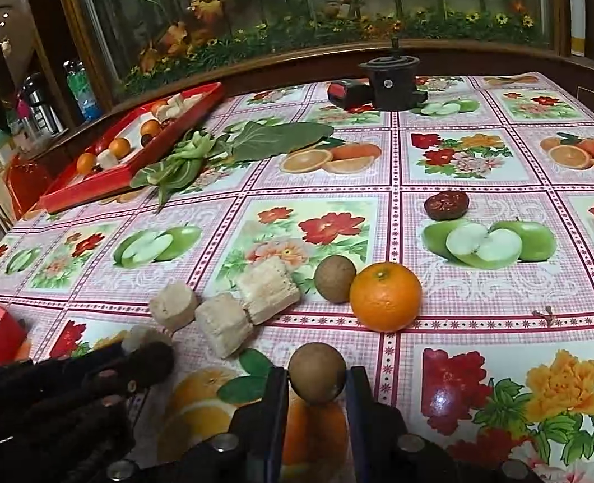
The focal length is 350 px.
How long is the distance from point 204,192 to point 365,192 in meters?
0.145

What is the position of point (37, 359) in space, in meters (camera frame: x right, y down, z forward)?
(-0.196, 0.078, 0.192)

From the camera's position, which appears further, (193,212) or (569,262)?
(193,212)

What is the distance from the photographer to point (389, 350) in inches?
5.76

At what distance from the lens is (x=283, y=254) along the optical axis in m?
0.215

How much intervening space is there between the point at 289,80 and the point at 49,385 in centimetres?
116.0

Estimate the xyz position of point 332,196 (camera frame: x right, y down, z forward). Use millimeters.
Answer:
(26, -34, 256)

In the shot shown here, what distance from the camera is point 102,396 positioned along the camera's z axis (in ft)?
0.341

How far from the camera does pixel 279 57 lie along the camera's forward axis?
1.075 m

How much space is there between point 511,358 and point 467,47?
1139 millimetres

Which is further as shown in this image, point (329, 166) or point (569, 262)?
point (329, 166)

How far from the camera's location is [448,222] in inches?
8.16

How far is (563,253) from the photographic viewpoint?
0.523 feet

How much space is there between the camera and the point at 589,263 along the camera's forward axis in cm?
14.7

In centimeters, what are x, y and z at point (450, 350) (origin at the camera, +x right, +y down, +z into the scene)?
(6.9, 4.7, 13.8)

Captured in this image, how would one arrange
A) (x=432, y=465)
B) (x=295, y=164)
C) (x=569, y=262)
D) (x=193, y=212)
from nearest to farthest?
(x=432, y=465)
(x=569, y=262)
(x=193, y=212)
(x=295, y=164)

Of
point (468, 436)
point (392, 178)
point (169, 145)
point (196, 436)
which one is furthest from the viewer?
point (169, 145)

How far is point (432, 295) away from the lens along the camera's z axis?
0.539ft

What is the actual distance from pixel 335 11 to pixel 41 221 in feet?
3.617

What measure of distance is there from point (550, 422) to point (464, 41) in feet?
3.987

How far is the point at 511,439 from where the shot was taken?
9.9 centimetres

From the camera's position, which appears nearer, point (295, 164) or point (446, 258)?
point (446, 258)

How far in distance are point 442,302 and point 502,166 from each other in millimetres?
159
